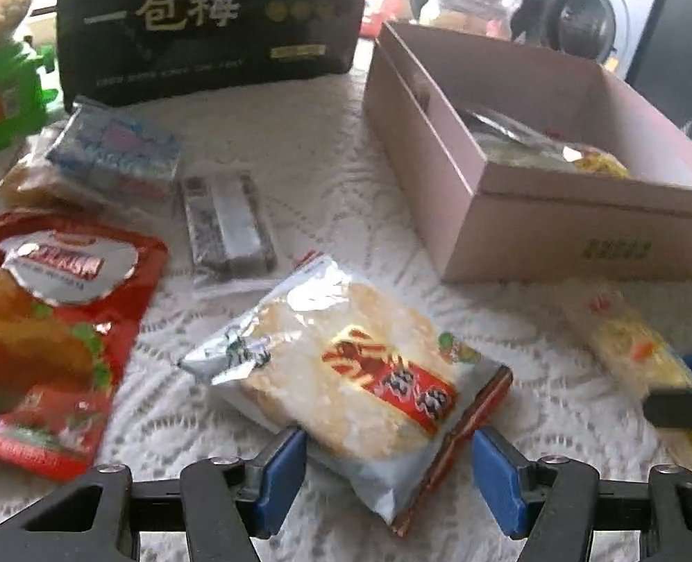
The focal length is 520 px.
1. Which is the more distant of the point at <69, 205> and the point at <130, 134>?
point at <130, 134>
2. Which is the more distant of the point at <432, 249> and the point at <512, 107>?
point at <512, 107>
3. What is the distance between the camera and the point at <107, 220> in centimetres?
23.3
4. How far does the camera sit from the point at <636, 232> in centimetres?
24.1
